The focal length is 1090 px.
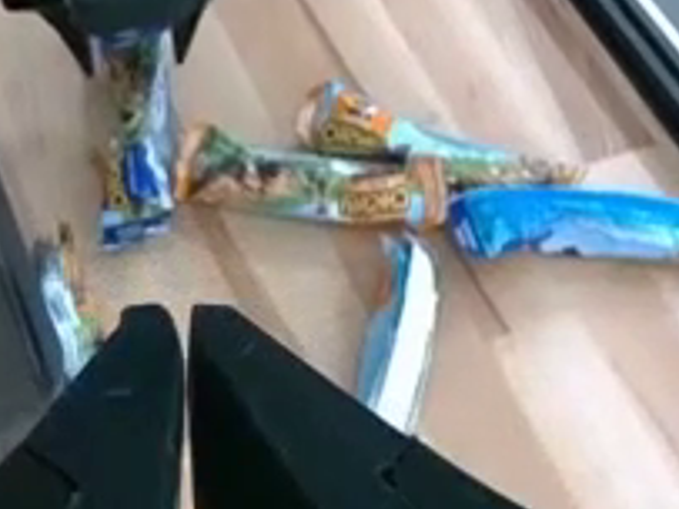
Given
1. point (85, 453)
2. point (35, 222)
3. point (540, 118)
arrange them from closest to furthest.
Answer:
point (85, 453) < point (35, 222) < point (540, 118)

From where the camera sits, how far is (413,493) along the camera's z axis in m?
0.072

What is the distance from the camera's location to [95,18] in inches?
16.45

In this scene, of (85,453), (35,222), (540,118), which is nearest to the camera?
(85,453)

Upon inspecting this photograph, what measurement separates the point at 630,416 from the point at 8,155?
12.29 inches

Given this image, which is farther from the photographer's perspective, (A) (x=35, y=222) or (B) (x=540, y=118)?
(B) (x=540, y=118)

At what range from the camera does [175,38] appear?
1.760 feet

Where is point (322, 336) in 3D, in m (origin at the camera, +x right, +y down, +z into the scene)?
(-0.010, 0.037, 0.509)

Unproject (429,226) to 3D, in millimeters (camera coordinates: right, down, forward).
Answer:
(39, -14, 534)

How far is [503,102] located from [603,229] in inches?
3.78

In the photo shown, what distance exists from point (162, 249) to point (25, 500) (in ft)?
1.509

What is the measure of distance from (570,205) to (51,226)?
0.241 meters

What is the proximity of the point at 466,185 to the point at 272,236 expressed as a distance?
3.67 inches

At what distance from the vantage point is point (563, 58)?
0.608 metres

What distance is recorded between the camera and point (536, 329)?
52.6cm

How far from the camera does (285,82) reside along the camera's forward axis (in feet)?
1.901

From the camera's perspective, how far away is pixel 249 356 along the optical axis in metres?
0.093

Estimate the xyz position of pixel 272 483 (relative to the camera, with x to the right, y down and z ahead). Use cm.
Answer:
(-0.5, 1.6, 7.8)

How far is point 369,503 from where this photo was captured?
0.070 metres

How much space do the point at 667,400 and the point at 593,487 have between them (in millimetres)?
55

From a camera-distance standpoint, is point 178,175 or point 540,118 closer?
point 178,175

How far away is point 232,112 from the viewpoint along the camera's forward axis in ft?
1.855
